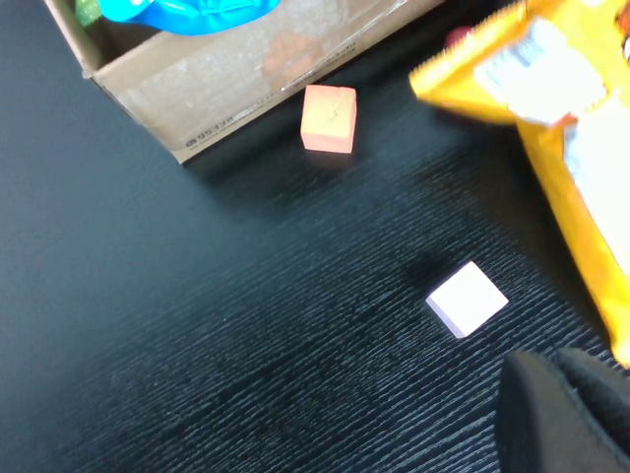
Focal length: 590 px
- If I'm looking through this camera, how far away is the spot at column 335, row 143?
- Estimated at 17.2 inches.
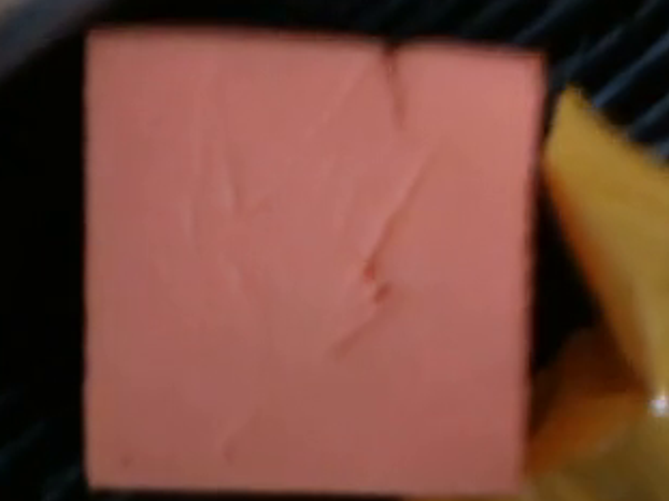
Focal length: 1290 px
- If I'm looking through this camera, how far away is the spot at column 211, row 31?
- Estimated at 5.6 inches.
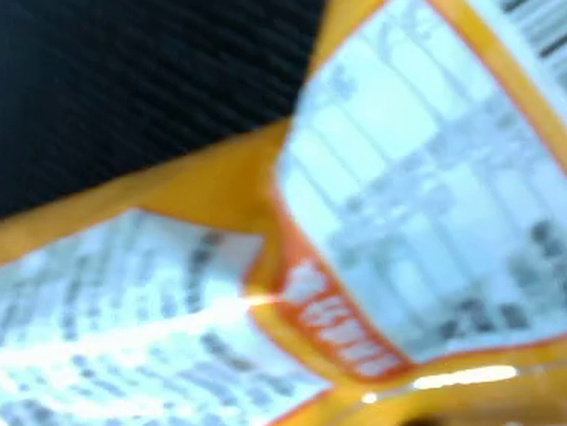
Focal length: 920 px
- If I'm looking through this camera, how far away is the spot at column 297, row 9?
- Estimated at 8.0 inches.
